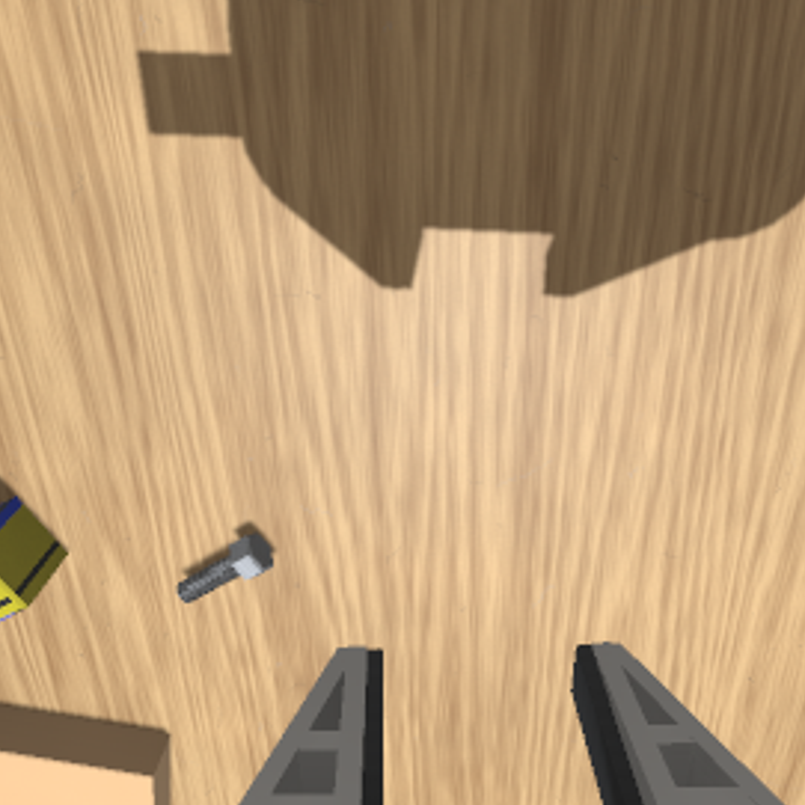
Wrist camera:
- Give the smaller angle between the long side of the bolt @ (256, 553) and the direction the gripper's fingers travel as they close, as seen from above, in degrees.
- 34°
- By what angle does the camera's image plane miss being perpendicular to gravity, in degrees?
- 26°
